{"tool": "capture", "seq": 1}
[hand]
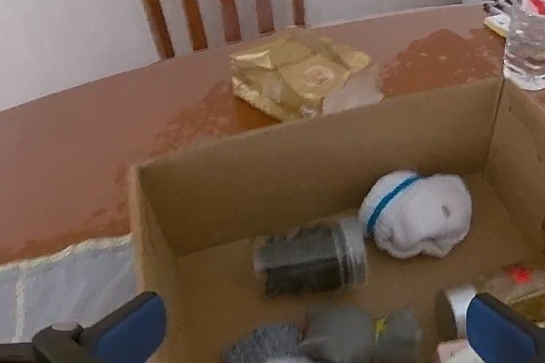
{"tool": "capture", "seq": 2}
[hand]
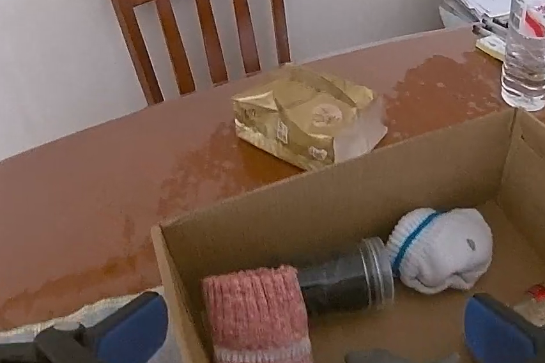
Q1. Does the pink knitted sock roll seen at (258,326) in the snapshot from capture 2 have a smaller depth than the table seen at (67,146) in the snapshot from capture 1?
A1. Yes

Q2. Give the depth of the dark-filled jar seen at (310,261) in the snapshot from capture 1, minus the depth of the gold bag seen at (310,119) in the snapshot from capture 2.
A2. -12.2 cm

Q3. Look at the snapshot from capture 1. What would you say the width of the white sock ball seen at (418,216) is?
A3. About 8.6 cm

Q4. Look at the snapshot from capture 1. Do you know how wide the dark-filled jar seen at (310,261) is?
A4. About 4.7 cm

